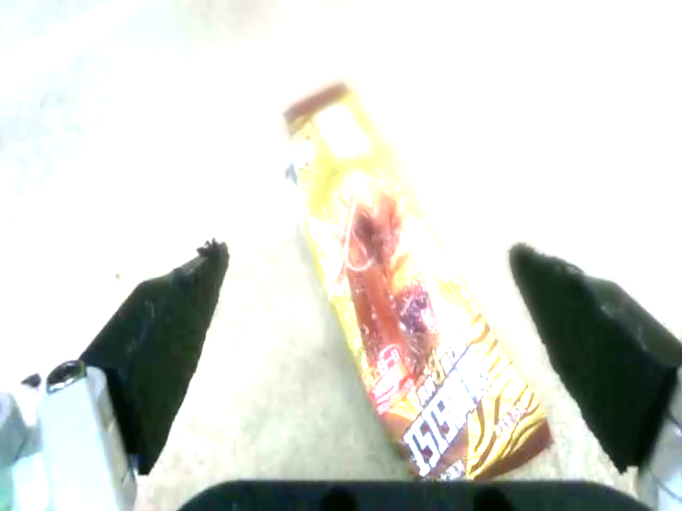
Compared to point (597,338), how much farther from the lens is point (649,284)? Just about 0.114 m.
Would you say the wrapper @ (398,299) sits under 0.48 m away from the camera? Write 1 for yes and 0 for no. 1
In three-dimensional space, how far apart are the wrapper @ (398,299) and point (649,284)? About 0.147 m, straight-line.
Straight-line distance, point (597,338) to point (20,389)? It comes to 0.295 m.
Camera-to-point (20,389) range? It's about 0.212 m away.
